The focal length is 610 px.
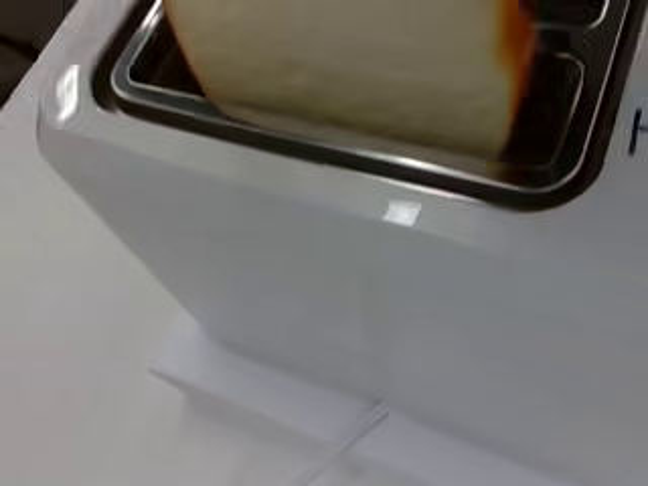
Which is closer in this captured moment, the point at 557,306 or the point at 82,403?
the point at 557,306

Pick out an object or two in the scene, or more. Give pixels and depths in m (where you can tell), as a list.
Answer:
- toaster (406,294): 0.193 m
- bread slice (355,69)

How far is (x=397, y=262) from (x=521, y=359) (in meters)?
0.057

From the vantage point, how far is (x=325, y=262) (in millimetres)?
198

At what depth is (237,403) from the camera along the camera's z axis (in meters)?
0.348

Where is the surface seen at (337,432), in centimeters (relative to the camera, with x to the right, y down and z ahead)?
(0.5, 10.1, 32.7)

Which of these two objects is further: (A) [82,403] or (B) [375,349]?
(A) [82,403]

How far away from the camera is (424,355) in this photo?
234 mm

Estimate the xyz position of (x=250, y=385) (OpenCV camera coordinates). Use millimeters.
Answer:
(-43, 81, 347)

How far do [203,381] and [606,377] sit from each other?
0.232 m

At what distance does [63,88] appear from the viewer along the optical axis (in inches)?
8.36

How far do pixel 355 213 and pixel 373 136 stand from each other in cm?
2.5

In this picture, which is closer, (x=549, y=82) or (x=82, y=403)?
(x=549, y=82)

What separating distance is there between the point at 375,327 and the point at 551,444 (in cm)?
9.8

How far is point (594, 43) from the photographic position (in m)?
0.172

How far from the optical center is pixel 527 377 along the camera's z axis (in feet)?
0.690

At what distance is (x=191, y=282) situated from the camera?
0.915ft

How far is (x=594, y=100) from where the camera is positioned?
0.164 m
